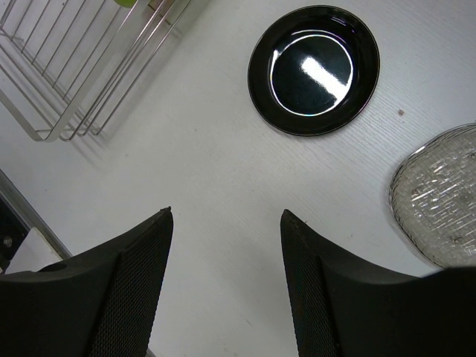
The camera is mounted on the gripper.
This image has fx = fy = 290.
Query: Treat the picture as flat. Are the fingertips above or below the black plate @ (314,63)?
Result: Below
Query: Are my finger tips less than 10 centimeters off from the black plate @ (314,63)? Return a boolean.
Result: False
